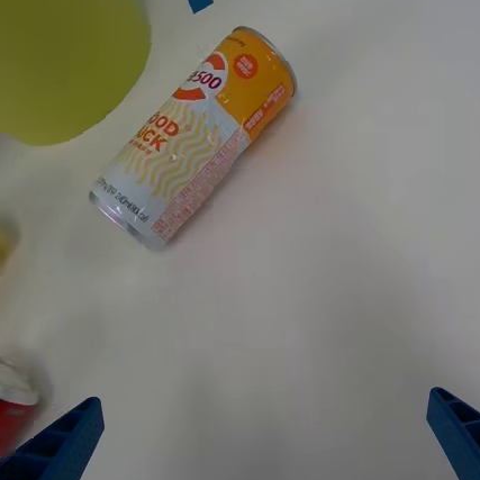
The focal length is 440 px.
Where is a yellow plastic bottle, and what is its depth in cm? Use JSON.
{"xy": [70, 33], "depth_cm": 28.5}
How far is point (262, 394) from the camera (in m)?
0.221
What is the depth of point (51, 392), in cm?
26.3
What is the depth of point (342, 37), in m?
0.291
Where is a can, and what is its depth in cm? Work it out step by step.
Location: (178, 157)
Edges: (120, 225), (273, 46)
Size in pixels = sqrt((273 - 120)**2 + (225 - 46)**2) = 235 px
Physical size ~ 13.0 cm
Depth = focal length * physical size / size in pixels = 440 * 13.0 / 235 = 24.3 cm
